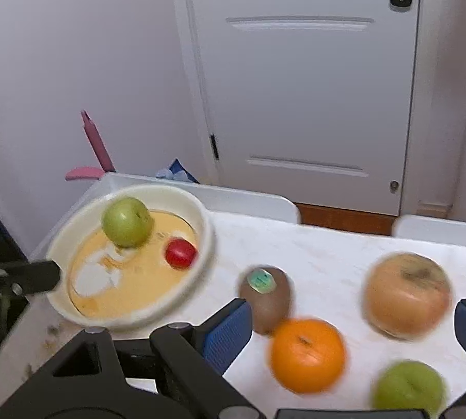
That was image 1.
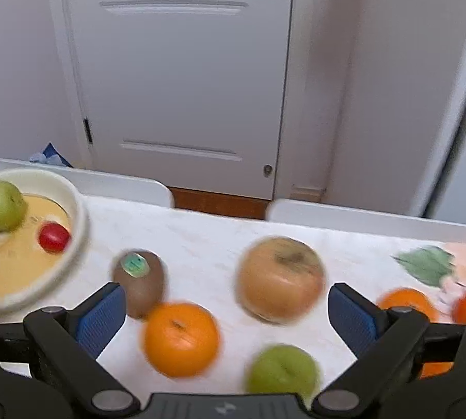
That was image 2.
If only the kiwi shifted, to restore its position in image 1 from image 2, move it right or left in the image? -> right
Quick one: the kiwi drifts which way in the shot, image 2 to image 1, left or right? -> right
